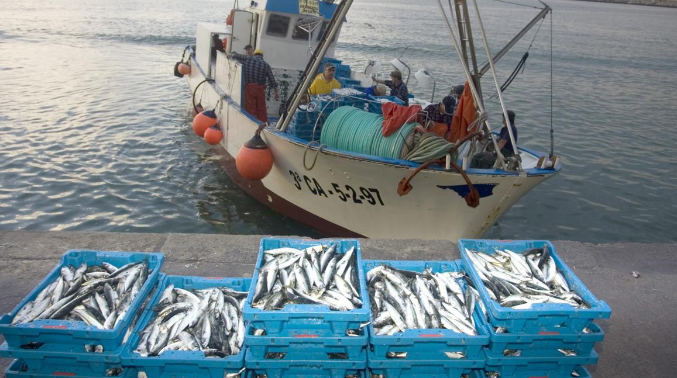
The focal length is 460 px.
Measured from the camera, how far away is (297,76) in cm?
1230

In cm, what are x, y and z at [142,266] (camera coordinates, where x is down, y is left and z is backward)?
(68, 170, -399)

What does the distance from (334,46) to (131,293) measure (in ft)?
37.5

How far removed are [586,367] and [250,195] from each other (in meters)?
8.74

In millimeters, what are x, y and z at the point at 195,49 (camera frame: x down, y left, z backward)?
(-4981, 5107, -16472)

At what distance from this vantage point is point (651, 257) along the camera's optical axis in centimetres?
630

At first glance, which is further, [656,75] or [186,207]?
[656,75]

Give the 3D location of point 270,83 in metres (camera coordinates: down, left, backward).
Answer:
(-2.47, 1.60, -10.75)

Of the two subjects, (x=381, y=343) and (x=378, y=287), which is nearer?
(x=381, y=343)

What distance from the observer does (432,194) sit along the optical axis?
747cm

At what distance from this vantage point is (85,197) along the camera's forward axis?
446 inches

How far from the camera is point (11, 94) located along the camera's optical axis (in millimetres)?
18231

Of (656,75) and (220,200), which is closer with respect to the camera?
(220,200)

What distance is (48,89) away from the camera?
63.5 feet

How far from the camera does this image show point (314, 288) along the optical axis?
12.3ft

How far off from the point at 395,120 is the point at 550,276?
3.73m

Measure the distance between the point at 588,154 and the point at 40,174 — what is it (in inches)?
677

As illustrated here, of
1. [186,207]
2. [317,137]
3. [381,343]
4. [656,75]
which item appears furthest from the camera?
[656,75]

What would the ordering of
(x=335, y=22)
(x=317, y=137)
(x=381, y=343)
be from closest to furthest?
(x=381, y=343) < (x=335, y=22) < (x=317, y=137)

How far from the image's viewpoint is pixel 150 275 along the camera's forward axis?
3938mm

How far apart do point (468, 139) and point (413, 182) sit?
4.01 ft

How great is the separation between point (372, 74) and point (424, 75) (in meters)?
1.44

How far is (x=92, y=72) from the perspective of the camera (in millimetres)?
23088
